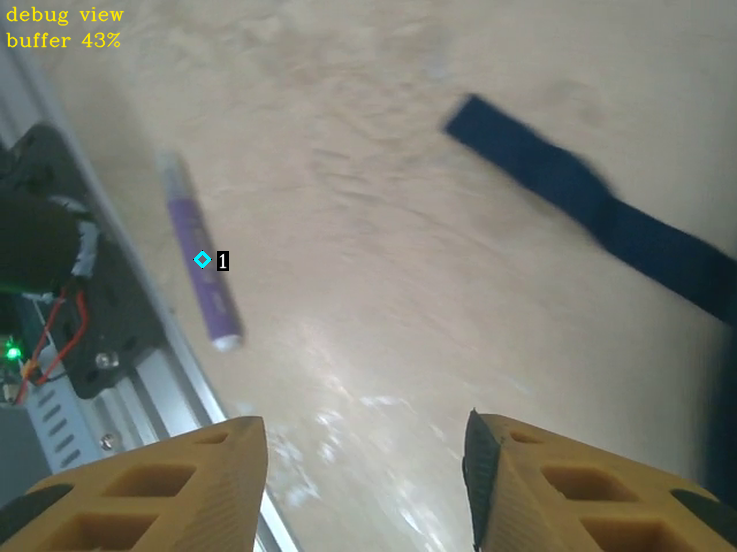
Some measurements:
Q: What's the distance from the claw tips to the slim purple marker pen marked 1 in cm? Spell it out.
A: twenty centimetres
